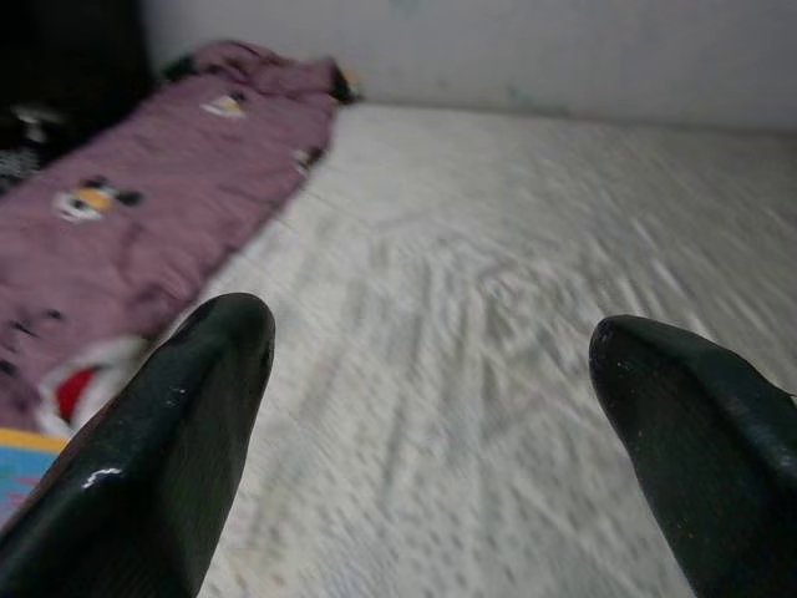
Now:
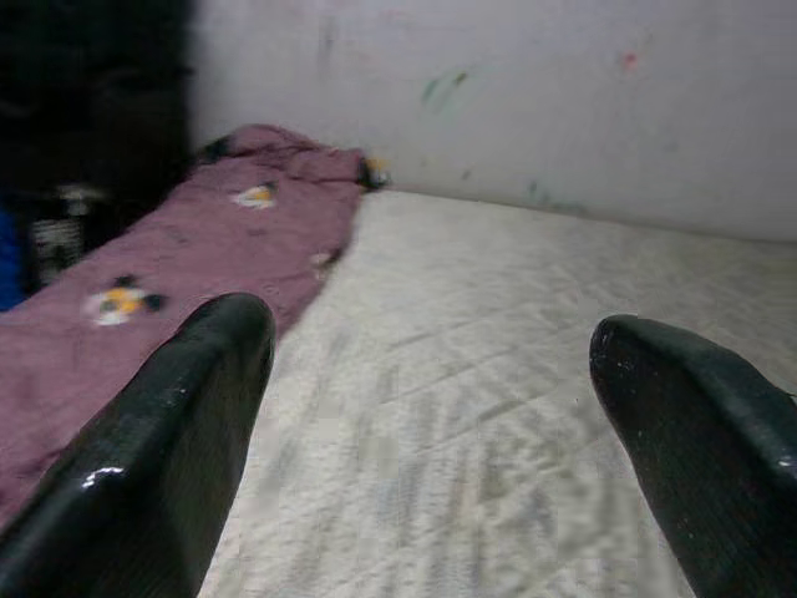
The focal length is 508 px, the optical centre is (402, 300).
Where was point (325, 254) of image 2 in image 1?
[304, 154]
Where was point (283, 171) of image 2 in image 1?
[252, 86]
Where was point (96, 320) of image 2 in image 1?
[67, 217]
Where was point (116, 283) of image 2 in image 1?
[85, 184]
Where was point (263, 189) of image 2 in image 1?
[234, 102]
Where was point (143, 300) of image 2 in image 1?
[116, 198]
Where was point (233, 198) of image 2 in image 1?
[202, 110]
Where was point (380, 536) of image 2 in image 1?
[387, 377]
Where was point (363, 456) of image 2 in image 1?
[362, 315]
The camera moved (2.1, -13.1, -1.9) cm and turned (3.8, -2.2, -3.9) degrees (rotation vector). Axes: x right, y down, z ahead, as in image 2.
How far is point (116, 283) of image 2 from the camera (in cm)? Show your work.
Same point in image 1: (85, 184)
Lens distortion: small
Corrected for the turn = (85, 184) rotated by (-3.8, 2.2, 3.9) degrees = (123, 201)
Disparity in y = 201 - 283 = -82 px
Pixels from centre = 201 - 300 = -99 px
Depth = (focal length * move down - pixels from centre * move ahead) / disparity = (508 * (-13.1) - (-99) * (-1.9)) / (-82) = (-6654.8 - 188.1) / (-82) = -6842.9 / (-82) = 83.4 cm
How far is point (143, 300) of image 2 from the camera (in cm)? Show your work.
Same point in image 1: (116, 198)
Lens distortion: small
Corrected for the turn = (116, 198) rotated by (-3.8, 2.2, 3.9) degrees = (151, 216)
Disparity in y = 216 - 300 = -84 px
Pixels from centre = 216 - 300 = -84 px
Depth = (focal length * move down - pixels from centre * move ahead) / disparity = (508 * (-13.1) - (-84) * (-1.9)) / (-84) = (-6654.8 - 159.6) / (-84) = -6814.4 / (-84) = 81.1 cm
